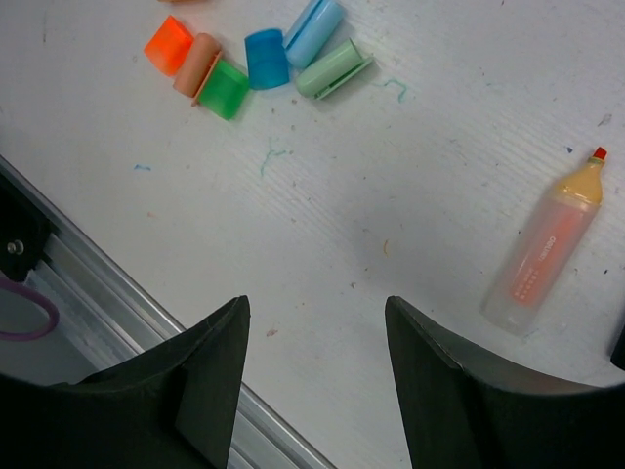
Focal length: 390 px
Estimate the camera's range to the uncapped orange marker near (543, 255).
194 mm
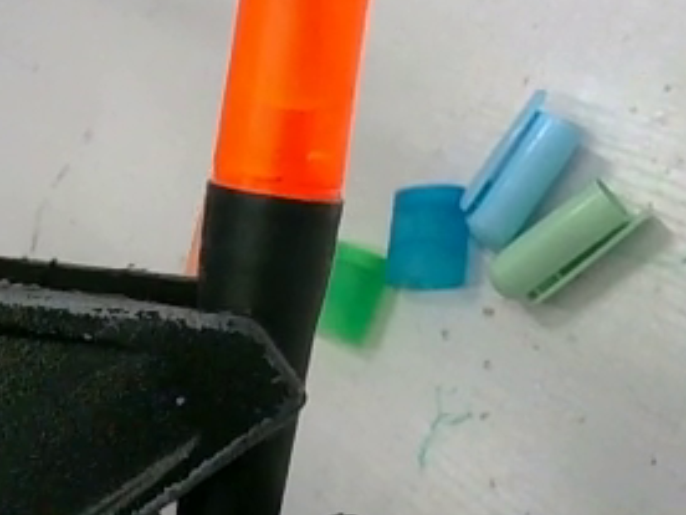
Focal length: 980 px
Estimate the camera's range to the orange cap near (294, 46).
111 mm
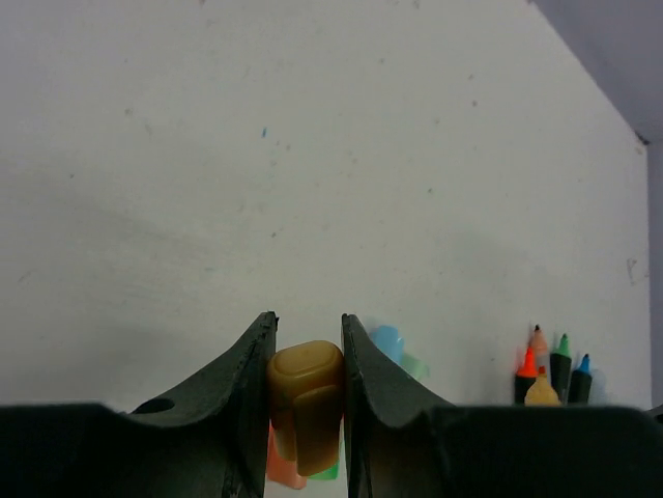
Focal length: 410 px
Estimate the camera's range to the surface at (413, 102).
343 mm
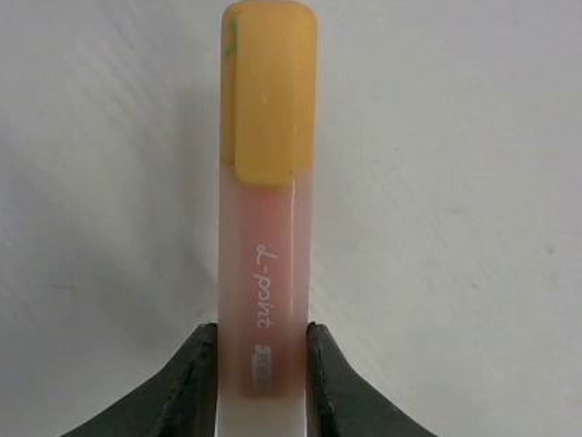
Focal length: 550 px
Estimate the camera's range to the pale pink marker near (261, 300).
134 mm
